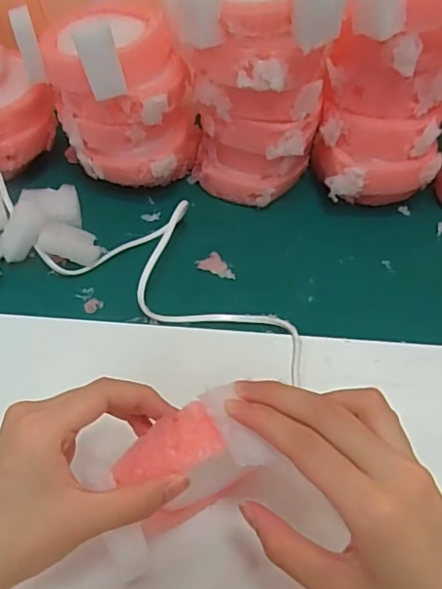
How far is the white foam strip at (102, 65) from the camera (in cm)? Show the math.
Edge pixels: (86, 22), (112, 98)
True size ≈ 5.7 cm
Size in pixels = √((112 - 86)² + (98 - 22)²) = 80 px
Focal length ≈ 530 px
Distance from the camera = focal length × true size / size in pixels = 530 × 5.7 / 80 = 37.8 cm
